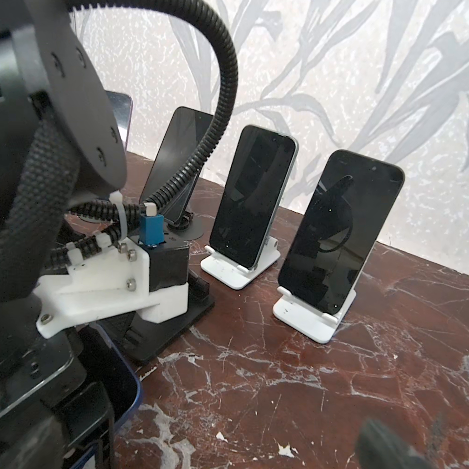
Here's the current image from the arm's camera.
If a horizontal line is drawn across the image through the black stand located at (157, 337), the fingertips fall below it.
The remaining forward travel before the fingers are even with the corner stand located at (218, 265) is 29 cm.
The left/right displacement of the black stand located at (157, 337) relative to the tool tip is 5 cm to the left.
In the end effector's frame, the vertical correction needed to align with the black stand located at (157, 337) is 12 cm down.
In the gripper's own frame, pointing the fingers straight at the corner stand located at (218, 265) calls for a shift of 1 cm to the right and 11 cm down.
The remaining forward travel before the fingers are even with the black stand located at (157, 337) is 18 cm.
